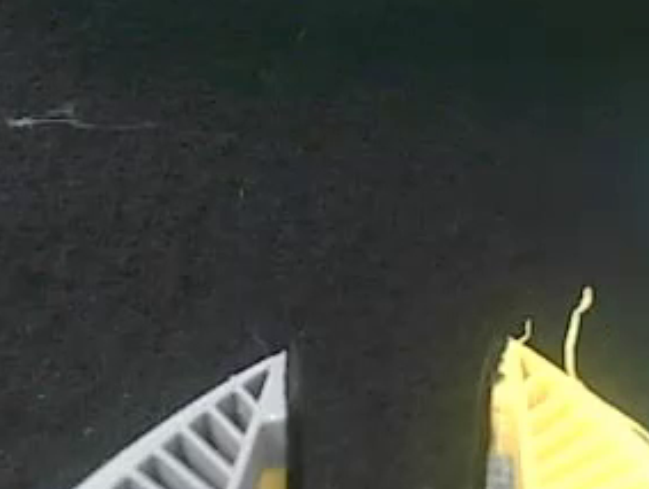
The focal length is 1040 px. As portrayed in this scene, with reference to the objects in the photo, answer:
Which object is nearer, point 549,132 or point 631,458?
point 631,458

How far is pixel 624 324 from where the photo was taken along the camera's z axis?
0.826 feet

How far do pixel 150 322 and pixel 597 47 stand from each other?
6.50 inches

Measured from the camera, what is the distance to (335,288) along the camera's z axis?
0.865 feet

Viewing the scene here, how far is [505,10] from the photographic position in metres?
0.338

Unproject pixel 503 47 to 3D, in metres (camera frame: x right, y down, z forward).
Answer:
(0.056, -0.062, 0.325)

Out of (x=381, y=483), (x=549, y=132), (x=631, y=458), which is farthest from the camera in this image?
(x=549, y=132)

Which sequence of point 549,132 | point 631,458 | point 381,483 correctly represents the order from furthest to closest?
point 549,132
point 381,483
point 631,458

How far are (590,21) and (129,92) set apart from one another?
0.484 ft

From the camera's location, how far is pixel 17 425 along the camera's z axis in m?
0.241

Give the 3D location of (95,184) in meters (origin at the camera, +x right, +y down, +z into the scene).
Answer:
(-0.062, -0.016, 0.291)

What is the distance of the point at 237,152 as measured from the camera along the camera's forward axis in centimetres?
29.7

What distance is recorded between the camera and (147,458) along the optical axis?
0.369 ft

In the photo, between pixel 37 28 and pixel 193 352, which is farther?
pixel 37 28

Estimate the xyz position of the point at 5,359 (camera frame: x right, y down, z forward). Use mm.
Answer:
(-75, 27, 254)

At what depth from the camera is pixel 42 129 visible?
1.008 feet

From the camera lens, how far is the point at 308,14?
339 millimetres

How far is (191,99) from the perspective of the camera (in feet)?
1.029

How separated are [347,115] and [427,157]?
29 millimetres

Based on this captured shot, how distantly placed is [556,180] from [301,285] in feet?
0.258

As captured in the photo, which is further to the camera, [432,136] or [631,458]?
[432,136]

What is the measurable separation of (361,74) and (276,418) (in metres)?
0.210

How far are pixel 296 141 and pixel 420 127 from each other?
36mm
